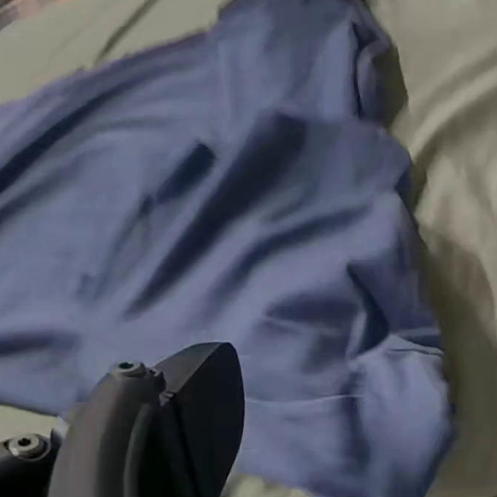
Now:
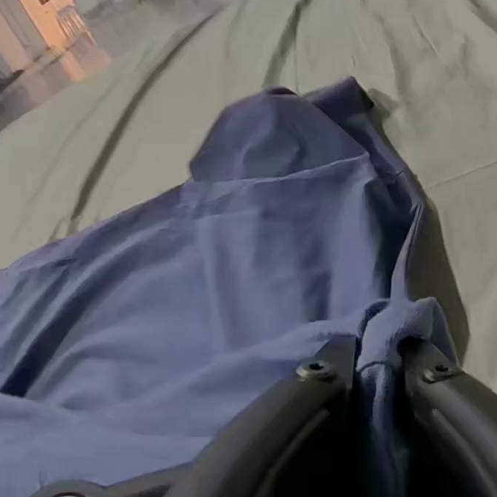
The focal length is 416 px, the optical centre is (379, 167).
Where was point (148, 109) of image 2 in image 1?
out of view
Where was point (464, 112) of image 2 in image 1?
[430, 4]
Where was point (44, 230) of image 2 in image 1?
[67, 67]
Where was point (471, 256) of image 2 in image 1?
[417, 67]
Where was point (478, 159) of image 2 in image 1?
[433, 26]
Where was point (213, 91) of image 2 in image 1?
out of view
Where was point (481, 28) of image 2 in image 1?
out of view
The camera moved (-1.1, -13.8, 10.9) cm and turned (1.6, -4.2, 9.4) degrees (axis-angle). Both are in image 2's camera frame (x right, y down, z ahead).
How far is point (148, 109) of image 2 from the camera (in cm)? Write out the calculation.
Match in image 1: out of view, so can't triangulate
Depth by eye ~ 57.3 cm
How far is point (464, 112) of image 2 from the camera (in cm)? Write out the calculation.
Match in image 1: (430, 4)
Lens distortion: too large to triangulate
Depth by eye ~ 34.6 cm
